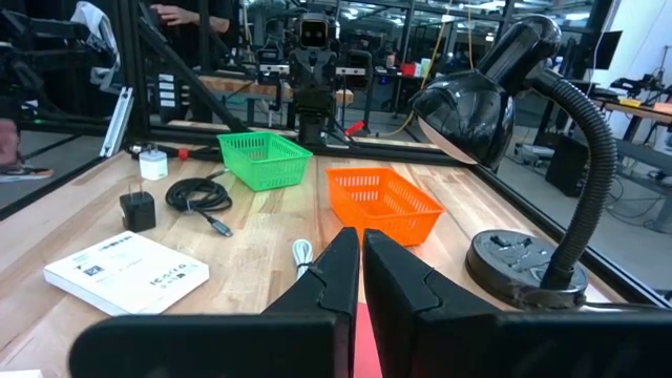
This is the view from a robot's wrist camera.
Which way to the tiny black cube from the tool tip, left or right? left
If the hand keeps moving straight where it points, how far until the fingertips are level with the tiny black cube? 0.27 m
